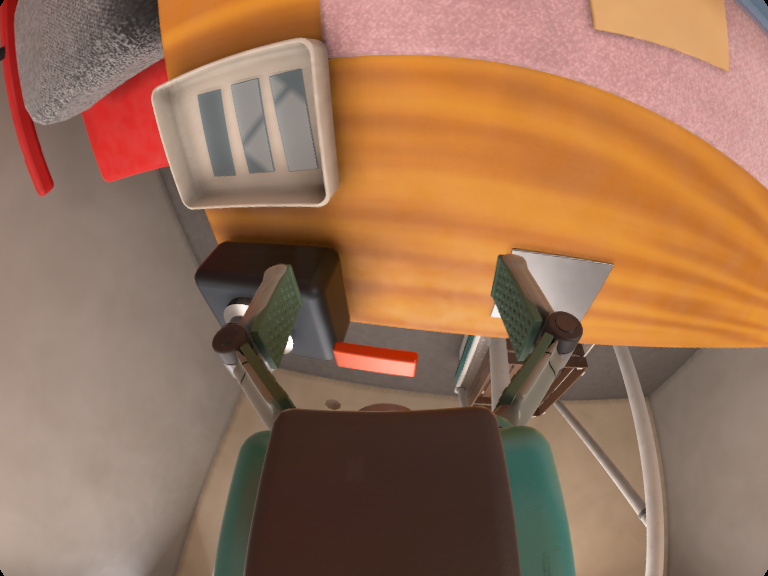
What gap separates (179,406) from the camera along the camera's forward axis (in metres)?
1.310

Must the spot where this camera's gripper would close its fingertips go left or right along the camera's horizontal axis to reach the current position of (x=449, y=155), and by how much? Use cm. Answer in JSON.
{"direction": "right", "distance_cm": 3.7}

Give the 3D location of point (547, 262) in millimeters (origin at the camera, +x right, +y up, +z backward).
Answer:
(131, 20, -204)

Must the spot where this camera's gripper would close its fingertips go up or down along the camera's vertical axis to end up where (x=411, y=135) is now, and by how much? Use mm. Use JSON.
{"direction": "up", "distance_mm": 92}

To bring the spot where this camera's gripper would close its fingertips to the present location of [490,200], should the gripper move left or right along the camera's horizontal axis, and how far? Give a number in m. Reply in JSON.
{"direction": "right", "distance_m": 0.069}

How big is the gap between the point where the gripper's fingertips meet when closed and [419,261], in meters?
0.101

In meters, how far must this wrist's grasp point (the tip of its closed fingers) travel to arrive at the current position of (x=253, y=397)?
0.082

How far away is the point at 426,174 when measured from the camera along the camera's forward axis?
180mm

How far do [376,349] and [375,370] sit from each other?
0.066 feet

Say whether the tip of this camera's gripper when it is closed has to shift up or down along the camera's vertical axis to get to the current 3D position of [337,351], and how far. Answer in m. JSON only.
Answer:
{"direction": "down", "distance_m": 0.050}

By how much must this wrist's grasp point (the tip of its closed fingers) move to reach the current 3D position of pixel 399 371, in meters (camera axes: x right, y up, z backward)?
(0.006, -0.066, -0.068)

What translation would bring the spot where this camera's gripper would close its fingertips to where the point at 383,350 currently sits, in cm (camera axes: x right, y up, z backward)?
(-0.6, -4.9, -6.3)

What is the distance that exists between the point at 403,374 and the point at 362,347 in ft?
0.122

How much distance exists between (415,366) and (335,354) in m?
0.058

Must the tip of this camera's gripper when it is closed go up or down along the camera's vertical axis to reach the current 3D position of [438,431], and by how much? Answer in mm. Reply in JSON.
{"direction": "down", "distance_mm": 23}

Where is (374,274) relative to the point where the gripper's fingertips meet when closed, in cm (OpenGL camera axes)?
(-1.4, 0.7, -11.5)

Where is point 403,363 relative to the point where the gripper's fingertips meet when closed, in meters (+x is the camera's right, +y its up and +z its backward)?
(0.008, -0.057, -0.059)

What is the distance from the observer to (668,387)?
1462 millimetres

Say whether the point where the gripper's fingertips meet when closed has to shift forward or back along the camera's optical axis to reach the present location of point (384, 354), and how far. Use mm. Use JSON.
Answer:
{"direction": "forward", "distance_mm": 61}

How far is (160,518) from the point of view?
94.2cm
